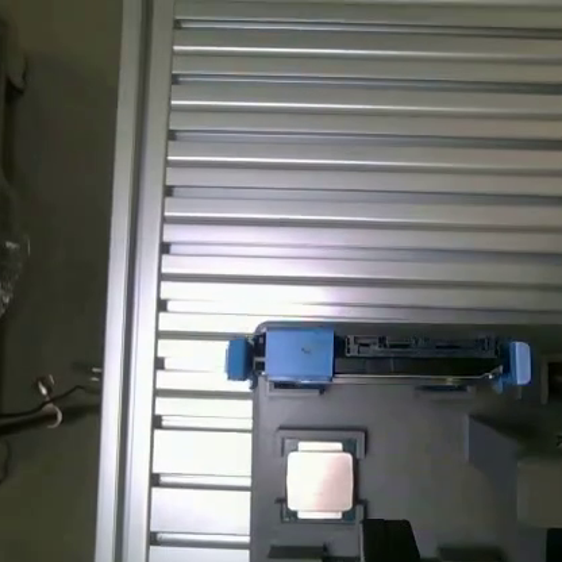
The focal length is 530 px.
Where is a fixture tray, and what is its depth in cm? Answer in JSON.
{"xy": [438, 458], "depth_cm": 34.4}
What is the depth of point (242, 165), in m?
0.367
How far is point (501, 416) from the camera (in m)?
0.345
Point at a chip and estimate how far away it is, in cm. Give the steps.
Position in the image: (320, 481)
Endpoints: (320, 442), (320, 519)
Size in pixels = 519 - 442 = 77 px
Actual size ≈ 4.8 cm
Distance from the camera = focal length * actual size / size in pixels = 530 * 4.8 / 77 = 33.0 cm
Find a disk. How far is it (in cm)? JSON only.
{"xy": [378, 354], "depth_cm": 20.3}
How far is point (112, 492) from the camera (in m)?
0.355
